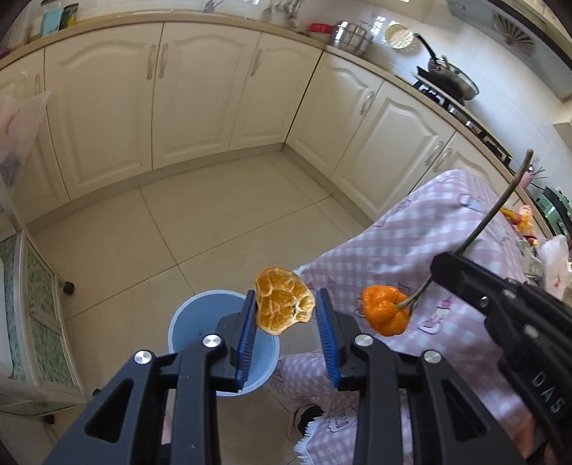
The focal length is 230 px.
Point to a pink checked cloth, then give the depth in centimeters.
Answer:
(416, 250), 25.8 centimeters

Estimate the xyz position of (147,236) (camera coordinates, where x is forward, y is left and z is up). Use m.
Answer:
(0.805, 0.551, -0.013)

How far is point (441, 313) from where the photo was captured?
0.206 metres

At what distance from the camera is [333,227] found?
119.7cm

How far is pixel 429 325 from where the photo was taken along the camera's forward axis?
0.206m

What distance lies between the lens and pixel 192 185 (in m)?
1.058

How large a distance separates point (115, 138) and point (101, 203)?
323 millimetres

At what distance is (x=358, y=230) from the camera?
4.121 ft

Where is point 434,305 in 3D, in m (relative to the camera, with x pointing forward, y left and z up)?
(0.228, -0.179, -0.087)

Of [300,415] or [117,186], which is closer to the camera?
[300,415]

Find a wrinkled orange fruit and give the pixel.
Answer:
[385,309]

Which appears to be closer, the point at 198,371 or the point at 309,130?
the point at 198,371

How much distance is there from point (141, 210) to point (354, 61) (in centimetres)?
123.5

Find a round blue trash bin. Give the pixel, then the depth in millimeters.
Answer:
(193, 318), 506 millimeters

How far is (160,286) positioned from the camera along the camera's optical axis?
0.712m

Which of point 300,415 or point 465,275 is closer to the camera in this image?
point 465,275

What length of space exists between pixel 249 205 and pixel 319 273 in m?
0.733

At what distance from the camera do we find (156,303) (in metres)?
0.669

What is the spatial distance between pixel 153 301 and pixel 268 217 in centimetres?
63.5

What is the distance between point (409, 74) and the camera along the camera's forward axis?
3.700 feet

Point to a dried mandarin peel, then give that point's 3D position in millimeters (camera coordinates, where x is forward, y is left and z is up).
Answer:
[284, 305], at (112, 1, -37)
